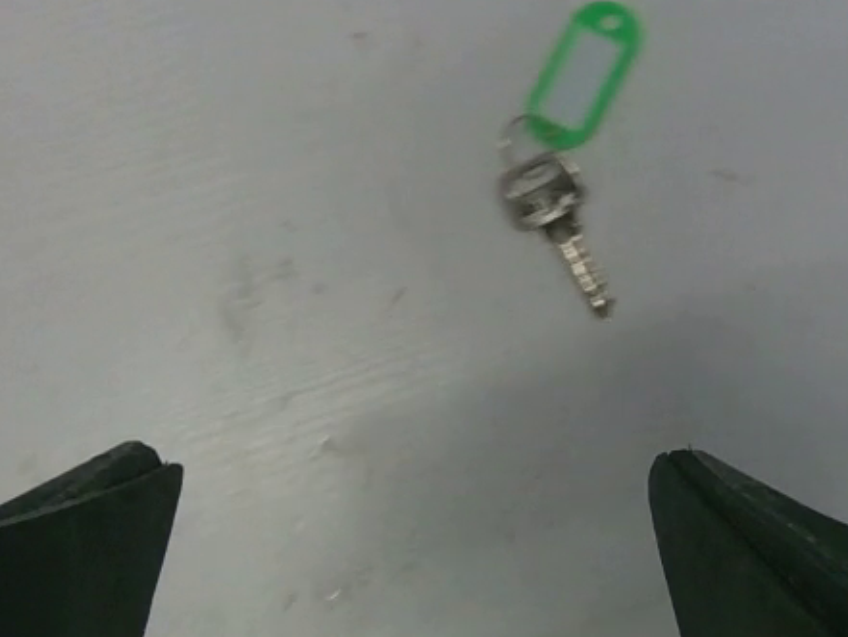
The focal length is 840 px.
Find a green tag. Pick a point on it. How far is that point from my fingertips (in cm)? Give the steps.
Where the fingertips would meet: at (407, 457), depth ~ 14.9 cm
Green tag: at (597, 47), depth ~ 25.9 cm
Forward = object depth - fingertip depth = 25.9 - 14.9 = 11.0 cm
Right of the fingertips ~ 5.7 cm
Down from the fingertips ~ -11.4 cm
Straight-line distance = sqrt(forward**2 + right**2 + down**2) = sqrt(11.0**2 + 5.7**2 + (-11.4)**2) = 16.8 cm
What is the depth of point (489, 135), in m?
0.260
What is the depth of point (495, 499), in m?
0.254
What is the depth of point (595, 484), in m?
0.252
